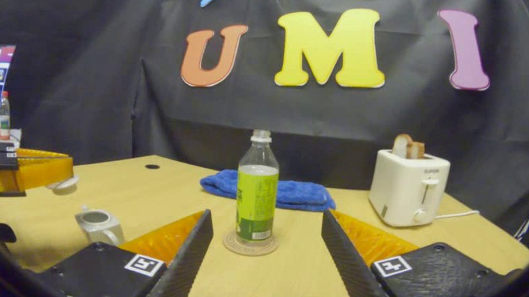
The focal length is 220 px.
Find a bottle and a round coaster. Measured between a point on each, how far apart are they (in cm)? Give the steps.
Bottle: at (258, 166), depth ≈ 30.4 cm
Round coaster: at (243, 247), depth ≈ 30.0 cm
Gap in the image plane ≈ 16.8 cm
Depth gap = 30.4 − 30.0 = 0.4 cm
Total distance = √(gap in the image plane² + depth gap²) = √(16.8² + 0.4²) = 16.8 cm
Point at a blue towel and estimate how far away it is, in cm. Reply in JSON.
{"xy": [306, 196], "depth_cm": 51.0}
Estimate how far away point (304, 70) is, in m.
0.690
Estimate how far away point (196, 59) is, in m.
0.888
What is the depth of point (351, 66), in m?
0.629
